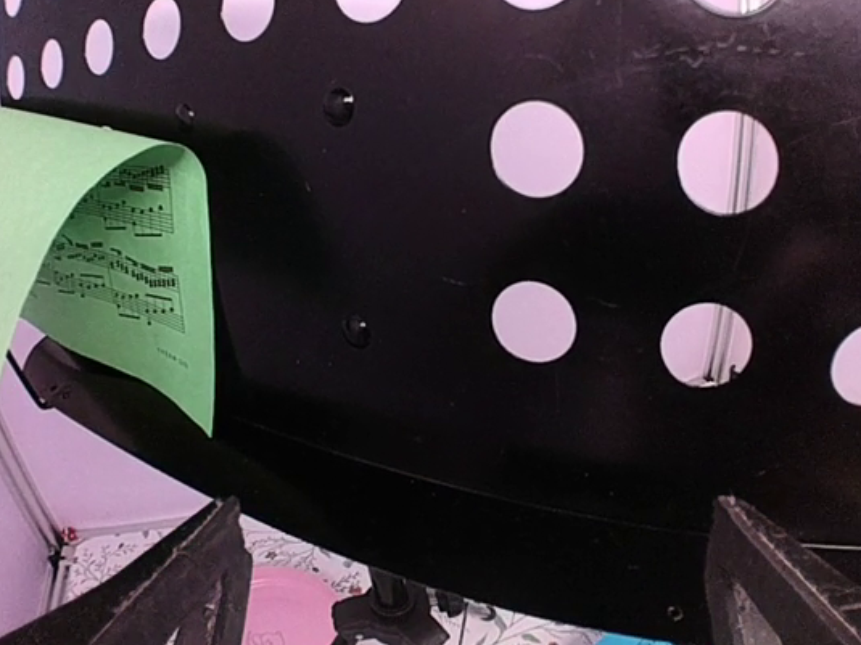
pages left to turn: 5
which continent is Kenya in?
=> Kenya is in Africa.
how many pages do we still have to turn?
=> There are 5 pages left to turn.
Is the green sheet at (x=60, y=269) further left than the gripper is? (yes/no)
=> yes
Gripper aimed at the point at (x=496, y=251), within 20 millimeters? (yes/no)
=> no
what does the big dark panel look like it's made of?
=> Painted metal, it seems
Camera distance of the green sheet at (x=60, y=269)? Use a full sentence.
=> The green sheet at (x=60, y=269) has a depth from the camera of 215 millimeters.
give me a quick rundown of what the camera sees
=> A black panel with round holes, like a music stand, holds a curled green page of printed music, with a pink round object and a floral-patterned surface below.
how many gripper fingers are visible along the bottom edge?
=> Two
